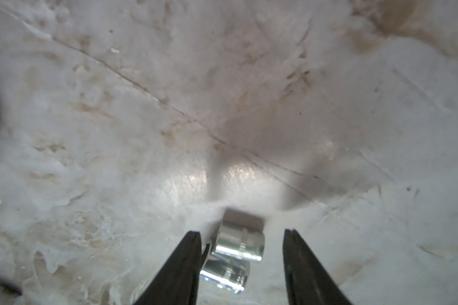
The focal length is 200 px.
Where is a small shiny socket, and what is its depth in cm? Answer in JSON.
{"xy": [240, 242], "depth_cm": 10.3}
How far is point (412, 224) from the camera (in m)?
0.104
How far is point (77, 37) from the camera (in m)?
0.080
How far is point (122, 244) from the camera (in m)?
0.126
